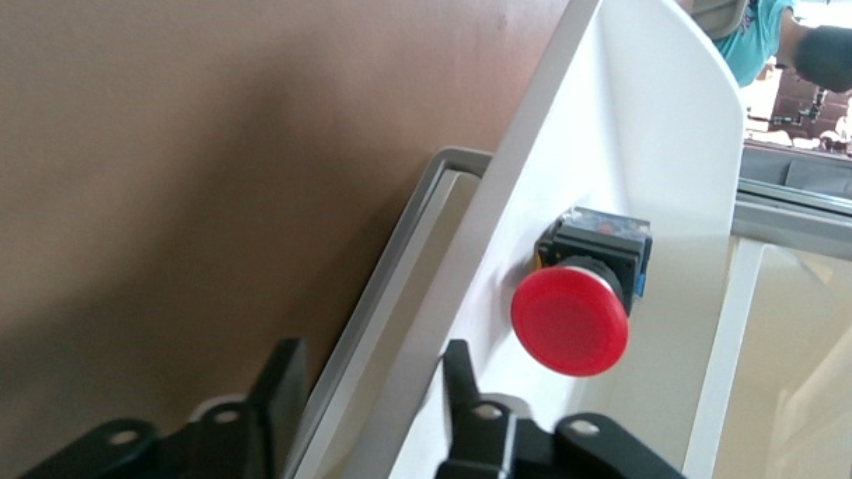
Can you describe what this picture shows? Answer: A black gripper is near a white bin-like container holding a red push button with a black body, beside a brown surface, with part of a person visible in the top right corner.
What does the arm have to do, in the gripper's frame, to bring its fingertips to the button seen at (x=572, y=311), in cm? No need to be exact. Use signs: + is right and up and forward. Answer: (7, 1, 3)
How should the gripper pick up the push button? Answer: Open the jaws around its black body and close them gently from the sides, without pressing down on the red cap.
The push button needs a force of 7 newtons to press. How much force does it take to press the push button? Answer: It takes 7 newtons to press the push button.
